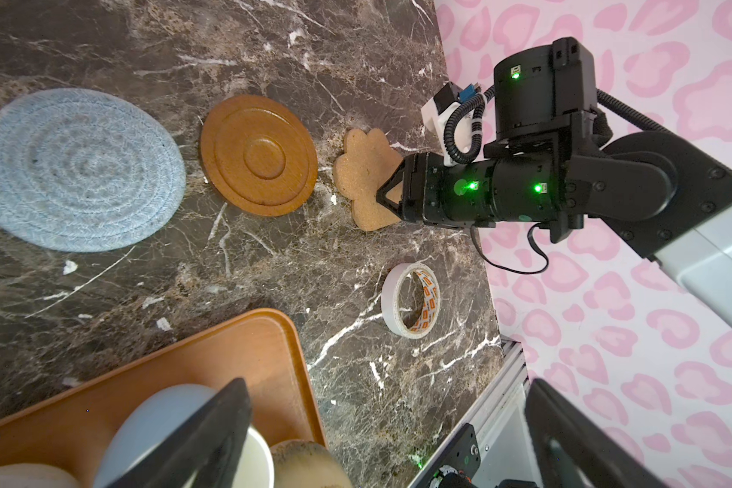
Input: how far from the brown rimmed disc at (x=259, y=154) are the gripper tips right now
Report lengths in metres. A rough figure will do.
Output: Around 0.25 m
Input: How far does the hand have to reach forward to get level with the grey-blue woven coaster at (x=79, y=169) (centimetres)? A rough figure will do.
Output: Around 14 cm
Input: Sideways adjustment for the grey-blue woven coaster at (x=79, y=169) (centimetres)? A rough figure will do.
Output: Left by 21 cm
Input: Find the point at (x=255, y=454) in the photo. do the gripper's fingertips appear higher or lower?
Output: Higher
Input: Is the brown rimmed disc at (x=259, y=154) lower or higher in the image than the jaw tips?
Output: Higher
